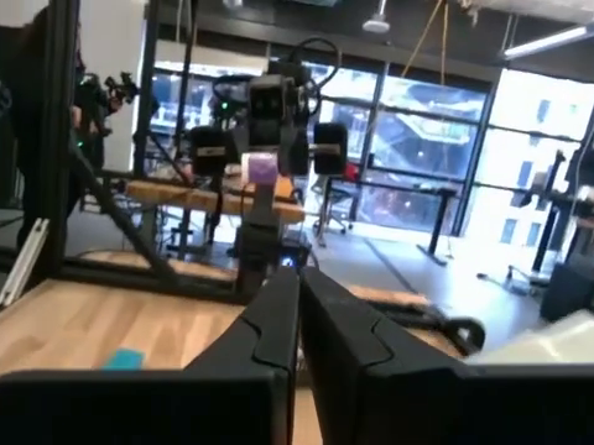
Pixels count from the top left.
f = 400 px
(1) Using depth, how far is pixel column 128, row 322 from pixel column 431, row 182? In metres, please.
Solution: 4.458 m
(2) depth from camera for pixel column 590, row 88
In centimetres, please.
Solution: 451.5 cm
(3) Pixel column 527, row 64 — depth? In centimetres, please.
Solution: 444.0 cm
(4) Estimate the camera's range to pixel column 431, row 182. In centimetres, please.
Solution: 464.4 cm
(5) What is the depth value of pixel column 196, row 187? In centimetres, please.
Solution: 173.1 cm
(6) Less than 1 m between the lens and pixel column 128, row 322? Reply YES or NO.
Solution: YES
